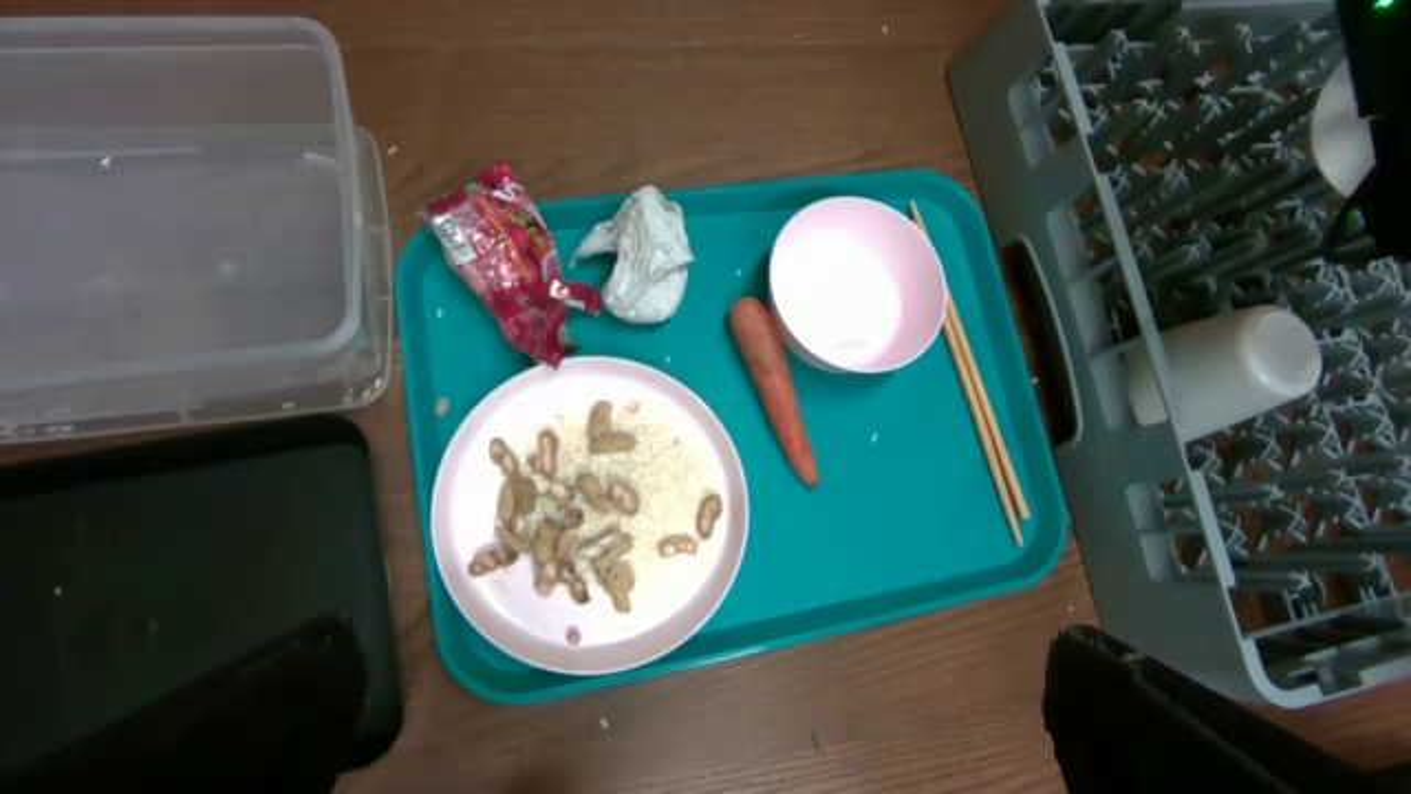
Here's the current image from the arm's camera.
Q: If a scanner read the photo column by column starting from the left, which would it reach first: the red wrapper or the carrot?
A: The red wrapper.
Q: Wiping the photo from its left edge toward its right edge, which gets reached sooner, the carrot or the red wrapper?
A: The red wrapper.
